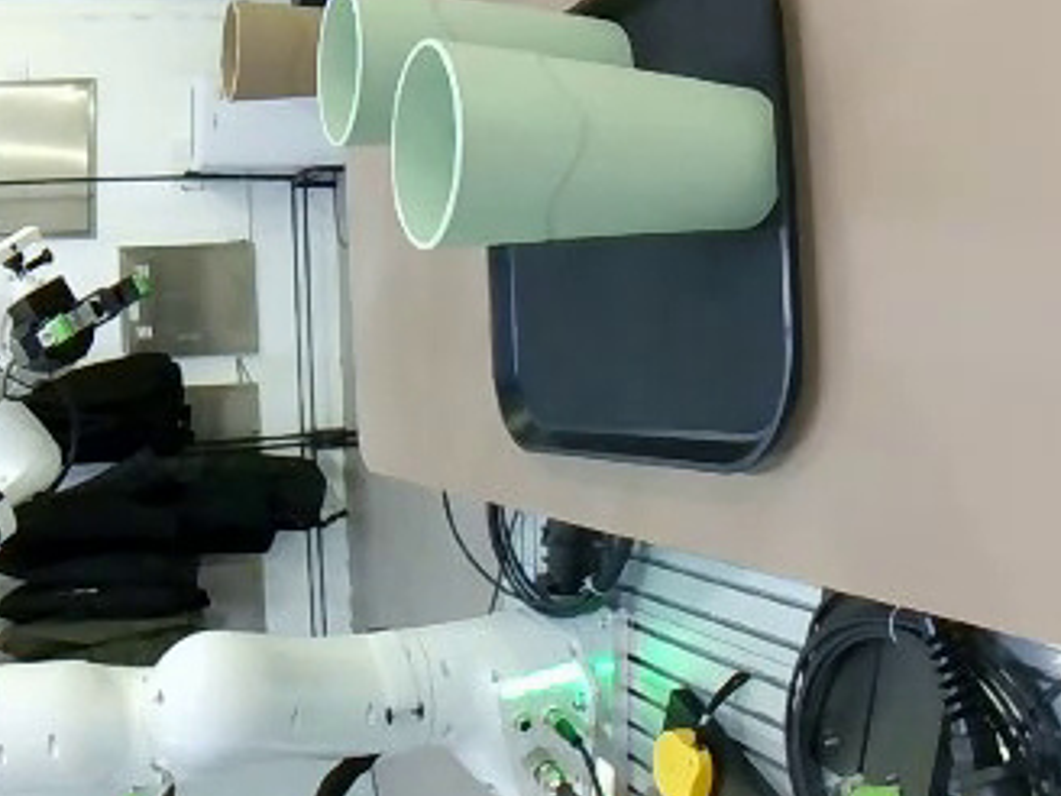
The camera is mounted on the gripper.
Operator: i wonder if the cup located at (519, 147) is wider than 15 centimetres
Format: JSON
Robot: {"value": false}
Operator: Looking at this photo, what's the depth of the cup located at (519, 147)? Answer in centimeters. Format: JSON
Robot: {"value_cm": 44.0}
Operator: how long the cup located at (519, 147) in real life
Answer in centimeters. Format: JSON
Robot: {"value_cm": 16.9}
